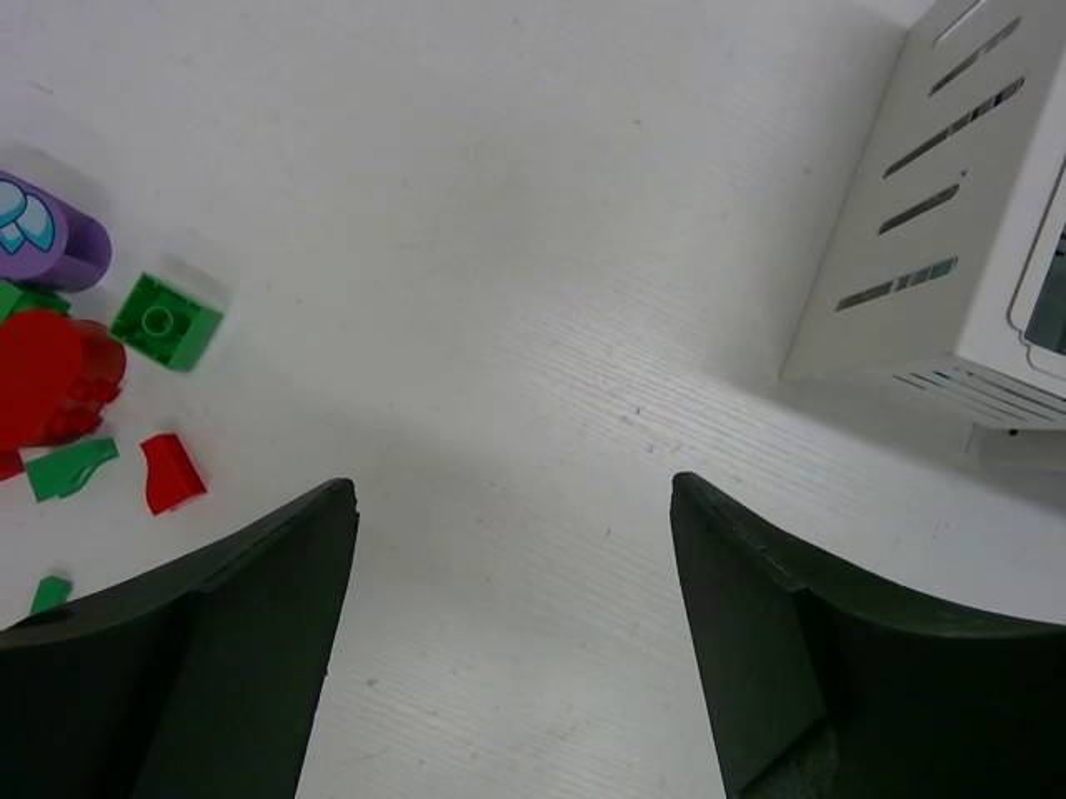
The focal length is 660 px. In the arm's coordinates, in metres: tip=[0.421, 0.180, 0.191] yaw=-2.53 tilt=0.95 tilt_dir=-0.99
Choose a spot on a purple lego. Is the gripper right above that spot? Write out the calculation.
Purple lego: pixel (54, 248)
Going straight down, the gripper lands at: (510, 472)
Gap right in the picture: about -0.192 m
Gap up in the picture: about 0.096 m
Picture right, in the arm's axes = (cos(yaw), sin(yaw)) = (cos(-2.53), sin(-2.53)) = (-0.819, -0.574)
Picture up, in the arm's axes = (-sin(yaw), cos(yaw)) = (0.574, -0.819)
Move = gap right * picture right + gap up * picture up = -0.192 * (-0.819, -0.574) + 0.096 * (0.574, -0.819) = (0.212, 0.032) m
Target = tip + move = (0.421, 0.180) + (0.212, 0.032) = (0.633, 0.212) m
Length of the move = sqrt(0.212^2 + 0.032^2) = 0.214 m
Lined up (within 0.02 m)? 0.214 >= 0.02, so no
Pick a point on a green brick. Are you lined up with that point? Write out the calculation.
Green brick: pixel (164, 323)
Going straight down, the gripper lands at: (510, 472)
Gap right in the picture: about -0.153 m
Gap up in the picture: about 0.067 m
Picture right, in the arm's axes = (cos(yaw), sin(yaw)) = (cos(-2.53), sin(-2.53)) = (-0.819, -0.574)
Picture up, in the arm's axes = (-sin(yaw), cos(yaw)) = (0.574, -0.819)
Move = gap right * picture right + gap up * picture up = -0.153 * (-0.819, -0.574) + 0.067 * (0.574, -0.819) = (0.164, 0.033) m
Target = tip + move = (0.421, 0.180) + (0.164, 0.033) = (0.585, 0.213) m
Length of the move = sqrt(0.164^2 + 0.033^2) = 0.167 m
Lined up (within 0.02 m)? 0.167 >= 0.02, so no
